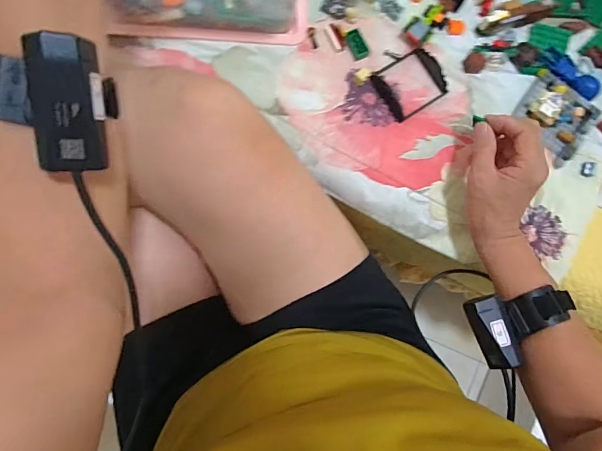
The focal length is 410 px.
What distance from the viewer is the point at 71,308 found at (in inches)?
10.02

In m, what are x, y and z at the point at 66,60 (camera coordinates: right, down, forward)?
(-0.115, -0.081, 0.209)

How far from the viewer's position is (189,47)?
45.2 cm

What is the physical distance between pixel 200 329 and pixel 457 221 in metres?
0.318

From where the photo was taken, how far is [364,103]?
450 millimetres

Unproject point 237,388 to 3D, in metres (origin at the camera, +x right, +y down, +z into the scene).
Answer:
(-0.057, 0.148, 0.373)

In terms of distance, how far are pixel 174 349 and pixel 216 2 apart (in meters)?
0.372

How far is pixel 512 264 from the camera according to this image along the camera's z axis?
386 millimetres

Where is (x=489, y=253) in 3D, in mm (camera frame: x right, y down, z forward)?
(191, 28, 398)

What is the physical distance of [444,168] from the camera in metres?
0.451

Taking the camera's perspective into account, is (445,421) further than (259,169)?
No

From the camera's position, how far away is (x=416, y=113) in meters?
0.455

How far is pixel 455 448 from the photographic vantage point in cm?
21.6

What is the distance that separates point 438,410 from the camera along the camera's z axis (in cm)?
25.2

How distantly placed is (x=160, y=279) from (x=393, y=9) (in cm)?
40.4

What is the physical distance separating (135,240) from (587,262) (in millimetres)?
510

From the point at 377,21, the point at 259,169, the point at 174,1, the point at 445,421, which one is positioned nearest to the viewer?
the point at 445,421

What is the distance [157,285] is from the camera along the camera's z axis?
45.4cm

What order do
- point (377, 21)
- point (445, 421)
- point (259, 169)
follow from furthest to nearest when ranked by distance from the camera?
1. point (377, 21)
2. point (259, 169)
3. point (445, 421)

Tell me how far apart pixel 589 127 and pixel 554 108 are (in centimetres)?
4.9

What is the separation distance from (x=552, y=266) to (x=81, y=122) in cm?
46.8

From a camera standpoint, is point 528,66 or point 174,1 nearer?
point 174,1

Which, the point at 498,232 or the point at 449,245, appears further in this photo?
the point at 449,245
